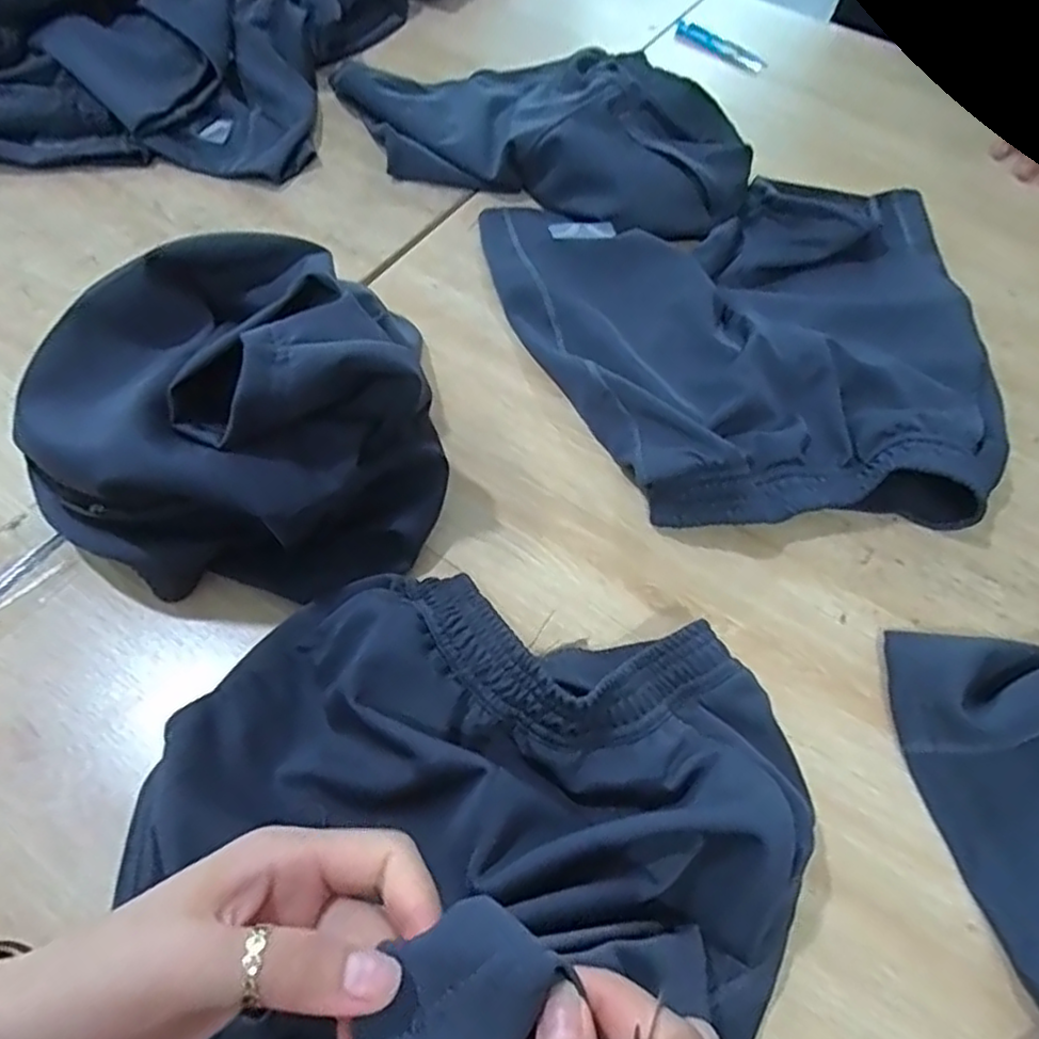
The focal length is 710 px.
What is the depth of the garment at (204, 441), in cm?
40.5
